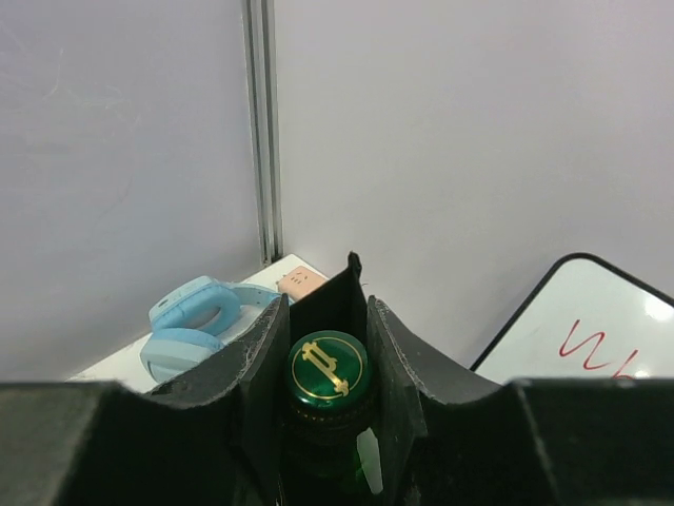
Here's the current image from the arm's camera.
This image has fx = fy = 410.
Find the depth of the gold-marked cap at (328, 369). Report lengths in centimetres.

11.6 cm

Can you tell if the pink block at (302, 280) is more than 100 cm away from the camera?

No

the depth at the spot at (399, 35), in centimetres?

42.3 cm

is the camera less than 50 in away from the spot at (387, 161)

Yes

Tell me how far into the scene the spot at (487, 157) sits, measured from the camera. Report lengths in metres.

0.412 m

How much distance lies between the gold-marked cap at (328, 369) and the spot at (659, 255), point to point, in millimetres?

357 mm

